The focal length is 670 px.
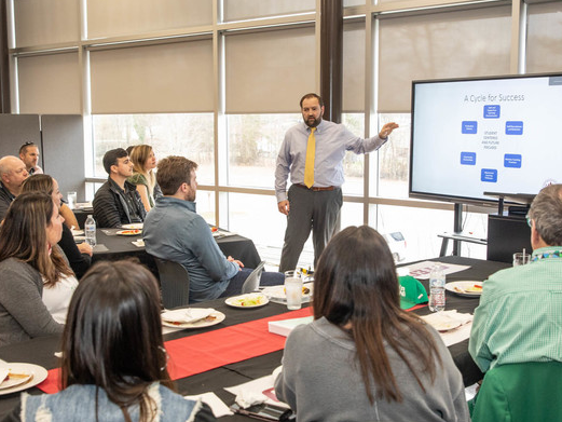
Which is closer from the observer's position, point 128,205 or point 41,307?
point 41,307

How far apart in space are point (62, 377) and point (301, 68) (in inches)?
213

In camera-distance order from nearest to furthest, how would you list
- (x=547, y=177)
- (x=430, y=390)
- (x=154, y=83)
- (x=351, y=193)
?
(x=430, y=390) < (x=547, y=177) < (x=351, y=193) < (x=154, y=83)

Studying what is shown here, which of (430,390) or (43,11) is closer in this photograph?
(430,390)

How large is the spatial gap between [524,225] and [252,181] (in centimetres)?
376

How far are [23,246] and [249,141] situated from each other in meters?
4.76

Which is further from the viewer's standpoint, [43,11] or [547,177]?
[43,11]

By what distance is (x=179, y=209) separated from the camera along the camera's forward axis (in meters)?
3.53

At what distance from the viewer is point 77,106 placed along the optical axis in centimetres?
860

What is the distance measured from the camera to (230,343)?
2183 millimetres

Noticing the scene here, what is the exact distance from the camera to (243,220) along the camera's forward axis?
7.31 meters

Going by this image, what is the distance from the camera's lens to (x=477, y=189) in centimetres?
461

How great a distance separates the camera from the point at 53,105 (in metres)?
8.85

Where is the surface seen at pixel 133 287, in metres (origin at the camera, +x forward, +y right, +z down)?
(1.23, -0.27, 0.14)

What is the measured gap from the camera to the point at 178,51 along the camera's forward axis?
742cm

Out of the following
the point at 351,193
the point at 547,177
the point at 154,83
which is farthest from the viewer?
the point at 154,83

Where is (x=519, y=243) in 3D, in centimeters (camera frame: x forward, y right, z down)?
(379, 134, 18)

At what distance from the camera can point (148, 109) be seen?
308 inches

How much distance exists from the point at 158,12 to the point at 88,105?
5.43 ft

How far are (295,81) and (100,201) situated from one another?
2284 millimetres

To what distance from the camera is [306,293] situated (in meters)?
2.71

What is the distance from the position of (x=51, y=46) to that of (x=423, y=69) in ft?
17.0

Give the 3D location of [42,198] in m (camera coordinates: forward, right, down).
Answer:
(2.47, -0.87, -0.05)
